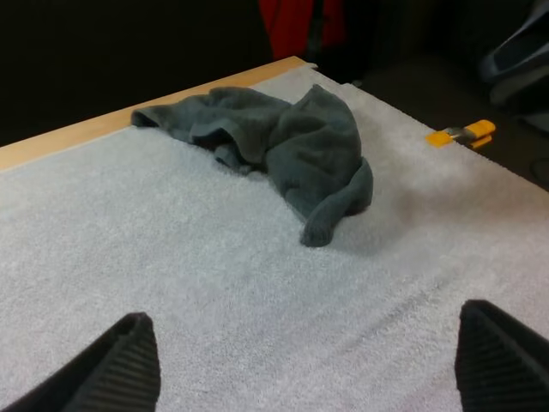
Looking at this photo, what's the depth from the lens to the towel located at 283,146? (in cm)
64.7 cm
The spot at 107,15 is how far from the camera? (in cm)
94.1 cm
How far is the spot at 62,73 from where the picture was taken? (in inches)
37.3 in
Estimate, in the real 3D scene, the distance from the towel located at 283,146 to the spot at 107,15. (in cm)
51.0 cm
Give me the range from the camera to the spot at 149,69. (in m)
1.028 m
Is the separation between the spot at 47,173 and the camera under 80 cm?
yes
